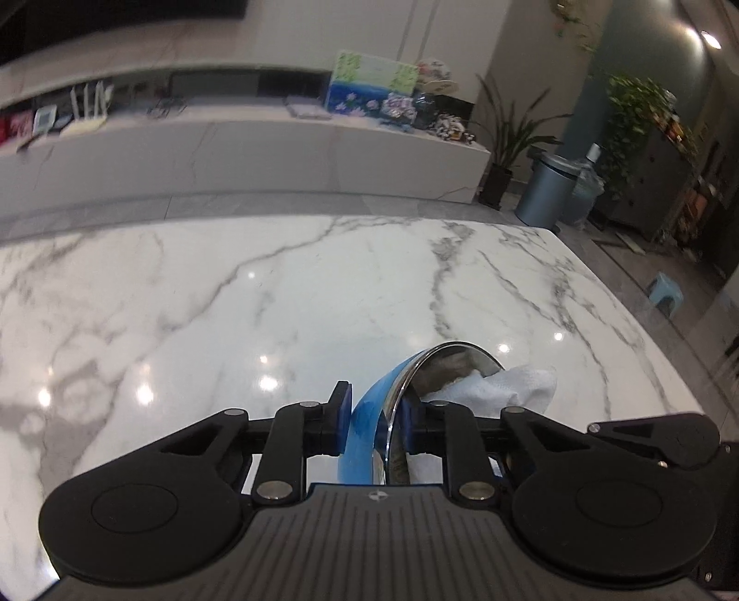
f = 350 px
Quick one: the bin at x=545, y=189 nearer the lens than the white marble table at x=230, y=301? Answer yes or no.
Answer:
No.
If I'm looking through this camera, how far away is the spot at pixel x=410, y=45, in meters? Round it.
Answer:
Approx. 1.23m.
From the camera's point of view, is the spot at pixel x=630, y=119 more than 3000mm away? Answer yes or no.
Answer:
No.
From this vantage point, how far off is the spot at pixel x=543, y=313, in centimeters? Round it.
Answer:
Approx. 41cm.
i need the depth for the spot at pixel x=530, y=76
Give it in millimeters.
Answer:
Approx. 1472mm.
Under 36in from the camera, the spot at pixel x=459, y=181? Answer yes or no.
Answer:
No.
